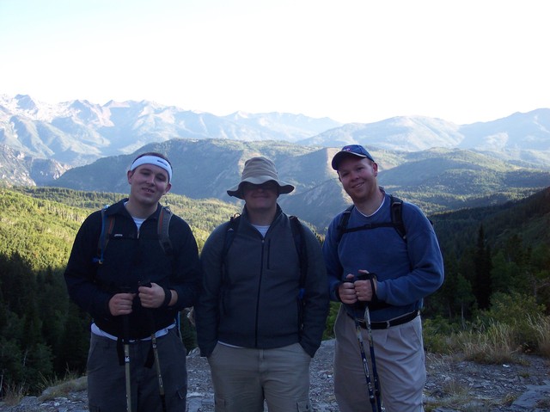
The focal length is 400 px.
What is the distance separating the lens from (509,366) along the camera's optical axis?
6.94 m

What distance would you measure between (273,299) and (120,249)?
4.94ft

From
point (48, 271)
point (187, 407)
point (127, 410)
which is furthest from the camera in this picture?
point (48, 271)

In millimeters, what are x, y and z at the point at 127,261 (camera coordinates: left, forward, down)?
(1360, 3680, 508)

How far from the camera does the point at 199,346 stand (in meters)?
3.98

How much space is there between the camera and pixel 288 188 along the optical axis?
432 centimetres

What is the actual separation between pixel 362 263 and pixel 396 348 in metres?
0.83

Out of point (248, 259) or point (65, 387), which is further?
point (65, 387)

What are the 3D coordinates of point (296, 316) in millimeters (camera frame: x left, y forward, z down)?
(-207, 3914, 1080)

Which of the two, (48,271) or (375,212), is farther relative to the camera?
(48,271)

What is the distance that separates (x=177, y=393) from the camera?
387 cm

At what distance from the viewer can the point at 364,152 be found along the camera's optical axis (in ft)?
12.8

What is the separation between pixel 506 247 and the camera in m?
47.3

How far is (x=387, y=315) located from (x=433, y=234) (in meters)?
0.86

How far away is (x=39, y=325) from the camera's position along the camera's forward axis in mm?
38719

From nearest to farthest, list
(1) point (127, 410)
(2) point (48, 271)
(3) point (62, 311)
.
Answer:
(1) point (127, 410) → (3) point (62, 311) → (2) point (48, 271)

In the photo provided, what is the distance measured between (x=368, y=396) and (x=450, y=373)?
377cm

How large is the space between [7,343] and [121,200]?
106 ft

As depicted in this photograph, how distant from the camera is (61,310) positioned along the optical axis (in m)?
56.8

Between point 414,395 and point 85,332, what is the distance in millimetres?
39500

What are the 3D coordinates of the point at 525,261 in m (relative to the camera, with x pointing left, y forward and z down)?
(-21.76, 34.62, 4.85)

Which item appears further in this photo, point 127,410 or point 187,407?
point 187,407

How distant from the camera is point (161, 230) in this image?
12.5 feet
